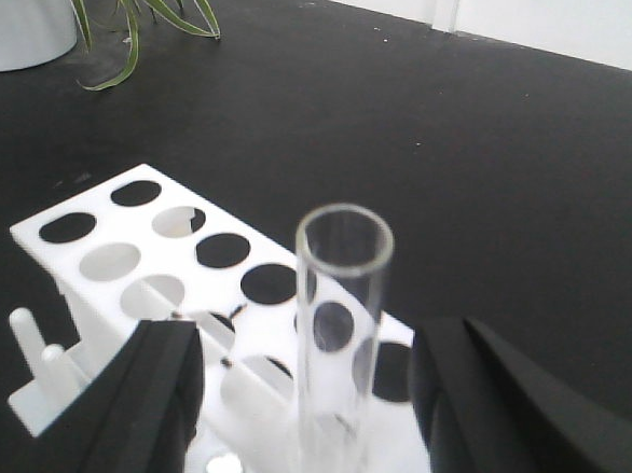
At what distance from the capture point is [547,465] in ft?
0.249

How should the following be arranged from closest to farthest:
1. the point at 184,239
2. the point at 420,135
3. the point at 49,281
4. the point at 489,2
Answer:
the point at 184,239 < the point at 49,281 < the point at 420,135 < the point at 489,2

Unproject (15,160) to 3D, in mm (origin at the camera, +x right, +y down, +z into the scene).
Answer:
(-246, -63, 434)

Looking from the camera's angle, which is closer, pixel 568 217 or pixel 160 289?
pixel 160 289

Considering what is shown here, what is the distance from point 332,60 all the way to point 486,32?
20.0 centimetres

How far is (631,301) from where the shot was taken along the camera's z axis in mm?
335

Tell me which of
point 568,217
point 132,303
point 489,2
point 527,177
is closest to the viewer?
point 132,303

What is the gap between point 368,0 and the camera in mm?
726

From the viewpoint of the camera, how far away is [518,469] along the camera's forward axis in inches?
3.04

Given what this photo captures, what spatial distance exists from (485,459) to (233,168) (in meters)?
0.376

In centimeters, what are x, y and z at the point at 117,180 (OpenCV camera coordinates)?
(-9.4, -2.7, 25.0)

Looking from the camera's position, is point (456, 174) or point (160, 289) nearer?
point (160, 289)

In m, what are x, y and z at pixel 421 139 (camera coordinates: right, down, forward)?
(0.095, -0.088, 0.478)

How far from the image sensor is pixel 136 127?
1.579ft

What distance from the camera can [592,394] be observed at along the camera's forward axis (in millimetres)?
284

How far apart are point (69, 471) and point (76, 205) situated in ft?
0.630

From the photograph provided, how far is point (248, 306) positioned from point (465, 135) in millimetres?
352

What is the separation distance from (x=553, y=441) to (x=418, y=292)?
26.2cm

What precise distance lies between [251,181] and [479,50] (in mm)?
381

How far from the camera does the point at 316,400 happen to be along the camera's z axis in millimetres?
122

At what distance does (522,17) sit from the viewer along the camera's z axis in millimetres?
620

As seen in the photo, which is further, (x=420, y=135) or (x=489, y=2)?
(x=489, y=2)

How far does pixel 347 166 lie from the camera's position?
44.1 cm
